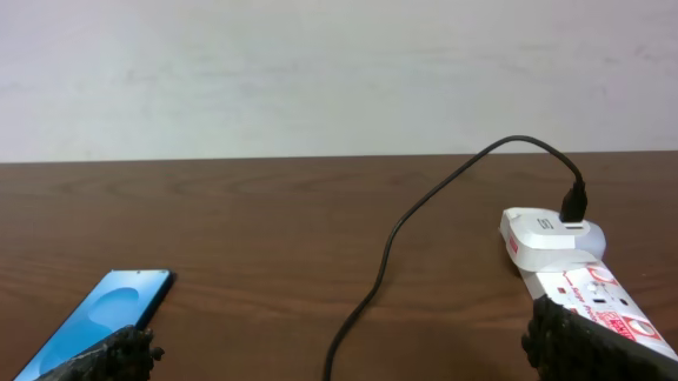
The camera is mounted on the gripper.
Does the phone lie closer than 100 mm to the tips of the claw?
Answer: No.
